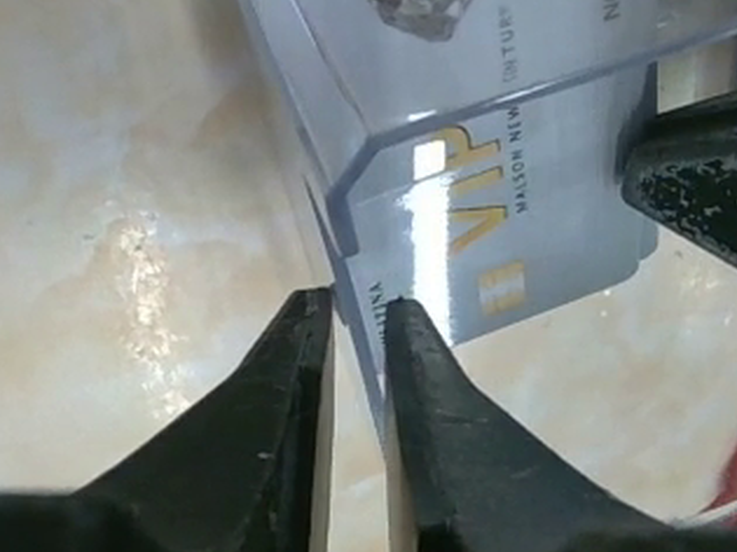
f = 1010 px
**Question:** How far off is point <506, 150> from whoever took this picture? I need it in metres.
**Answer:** 0.152 meters

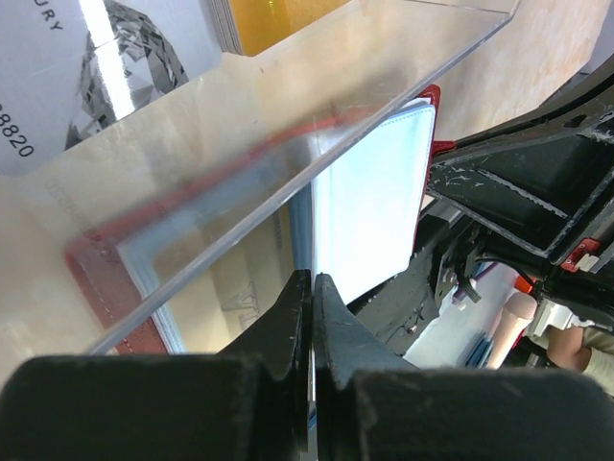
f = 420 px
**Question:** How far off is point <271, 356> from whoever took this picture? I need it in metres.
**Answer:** 0.076 meters

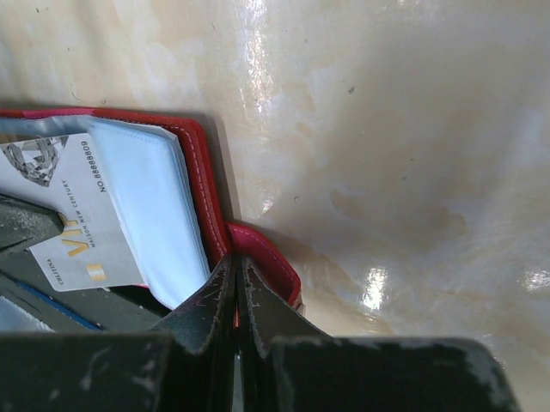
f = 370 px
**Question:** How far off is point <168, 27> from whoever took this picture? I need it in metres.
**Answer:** 0.109 meters

